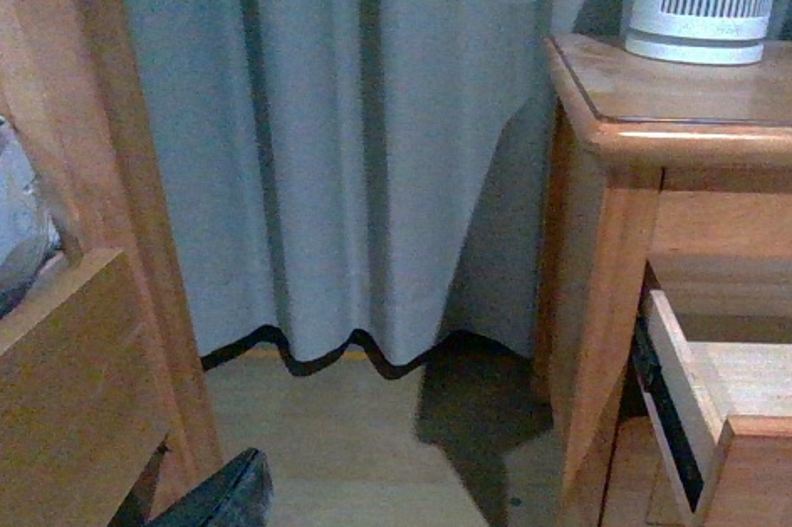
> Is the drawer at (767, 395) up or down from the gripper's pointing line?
down
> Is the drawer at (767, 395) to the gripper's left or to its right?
right
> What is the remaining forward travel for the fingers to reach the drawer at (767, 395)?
28.7 centimeters
